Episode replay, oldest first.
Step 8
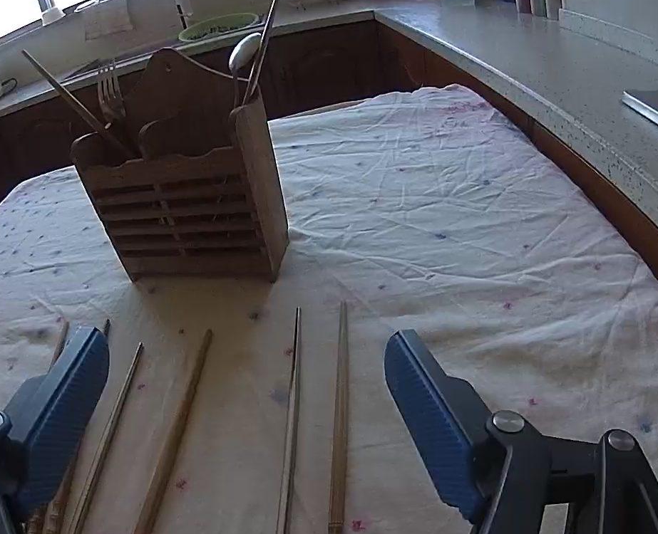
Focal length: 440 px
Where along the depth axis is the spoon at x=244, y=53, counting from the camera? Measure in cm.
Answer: About 29.9cm.
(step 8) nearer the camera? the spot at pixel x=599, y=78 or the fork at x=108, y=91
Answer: The fork at x=108, y=91.
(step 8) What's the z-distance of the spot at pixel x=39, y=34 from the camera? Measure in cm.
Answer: About 152.4cm.
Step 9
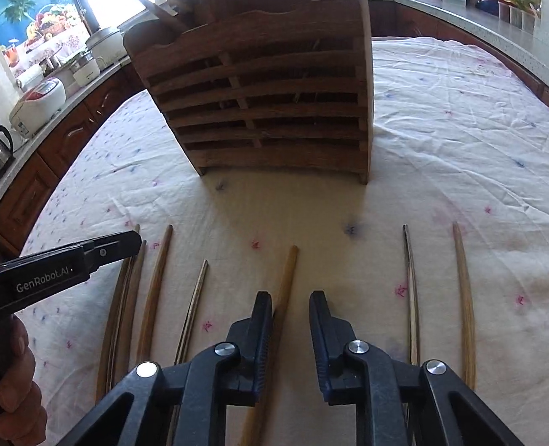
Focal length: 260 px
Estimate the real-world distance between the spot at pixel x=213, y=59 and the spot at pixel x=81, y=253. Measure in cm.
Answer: About 13.8cm.
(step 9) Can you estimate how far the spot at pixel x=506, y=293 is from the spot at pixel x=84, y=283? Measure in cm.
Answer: About 30.2cm.
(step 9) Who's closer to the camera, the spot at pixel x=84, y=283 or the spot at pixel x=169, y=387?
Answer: The spot at pixel x=169, y=387.
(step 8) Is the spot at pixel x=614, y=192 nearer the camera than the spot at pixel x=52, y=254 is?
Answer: Yep.
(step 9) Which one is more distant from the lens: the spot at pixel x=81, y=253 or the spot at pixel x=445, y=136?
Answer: The spot at pixel x=445, y=136.
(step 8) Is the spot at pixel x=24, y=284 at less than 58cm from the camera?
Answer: Yep.
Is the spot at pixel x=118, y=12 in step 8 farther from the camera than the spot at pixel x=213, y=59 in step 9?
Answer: Yep.
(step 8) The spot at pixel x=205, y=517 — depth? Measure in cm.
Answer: About 20.0cm.
